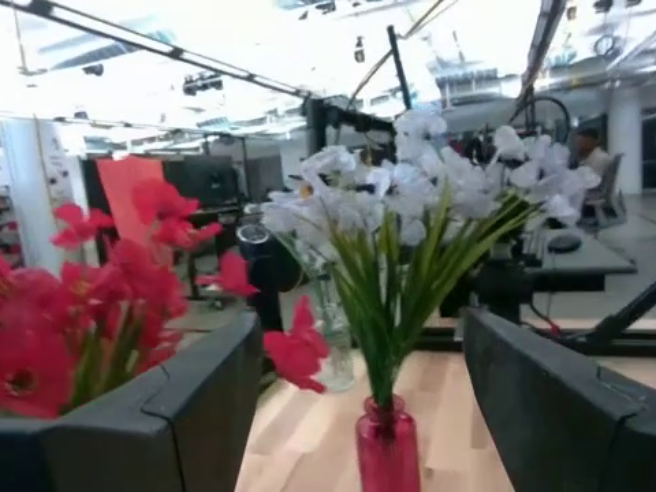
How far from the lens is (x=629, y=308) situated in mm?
717

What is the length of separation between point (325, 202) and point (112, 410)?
0.242m

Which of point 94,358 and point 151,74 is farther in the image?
point 151,74

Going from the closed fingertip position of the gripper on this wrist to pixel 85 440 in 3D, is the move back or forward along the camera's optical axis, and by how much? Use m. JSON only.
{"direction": "back", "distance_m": 0.070}

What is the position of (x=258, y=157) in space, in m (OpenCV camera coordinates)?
(-0.749, -0.954, 4.810)

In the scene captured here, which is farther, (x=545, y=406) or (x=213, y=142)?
(x=213, y=142)

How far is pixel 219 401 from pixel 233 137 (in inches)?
196.50

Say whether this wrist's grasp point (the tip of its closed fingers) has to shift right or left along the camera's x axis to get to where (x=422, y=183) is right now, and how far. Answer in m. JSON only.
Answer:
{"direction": "right", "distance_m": 0.048}

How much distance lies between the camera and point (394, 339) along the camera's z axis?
13.16 inches

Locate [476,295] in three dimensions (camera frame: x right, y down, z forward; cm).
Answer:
(25.8, 8.7, 77.0)

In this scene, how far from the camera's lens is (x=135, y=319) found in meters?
0.198

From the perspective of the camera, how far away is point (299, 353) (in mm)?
192

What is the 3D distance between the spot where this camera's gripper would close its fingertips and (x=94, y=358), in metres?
0.136

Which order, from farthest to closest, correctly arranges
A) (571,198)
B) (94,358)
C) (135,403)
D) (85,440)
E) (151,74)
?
(151,74), (571,198), (94,358), (135,403), (85,440)

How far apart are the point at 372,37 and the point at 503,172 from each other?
171.07 inches

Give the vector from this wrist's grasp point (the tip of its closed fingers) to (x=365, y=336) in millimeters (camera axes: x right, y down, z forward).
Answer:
(21, 53, 248)

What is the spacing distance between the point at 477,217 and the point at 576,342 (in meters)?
0.564

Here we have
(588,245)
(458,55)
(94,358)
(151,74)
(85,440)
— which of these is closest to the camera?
(85,440)

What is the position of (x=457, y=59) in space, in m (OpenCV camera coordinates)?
(1.210, -1.748, 4.158)

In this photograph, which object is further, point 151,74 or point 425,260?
point 151,74

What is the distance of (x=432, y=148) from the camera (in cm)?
26.4

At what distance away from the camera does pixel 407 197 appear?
0.889 feet

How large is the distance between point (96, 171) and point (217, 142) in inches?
59.51

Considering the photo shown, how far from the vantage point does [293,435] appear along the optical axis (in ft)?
1.860

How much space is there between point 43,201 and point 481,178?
5.708 metres

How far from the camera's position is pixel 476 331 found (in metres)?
0.098

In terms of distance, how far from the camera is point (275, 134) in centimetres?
477.4
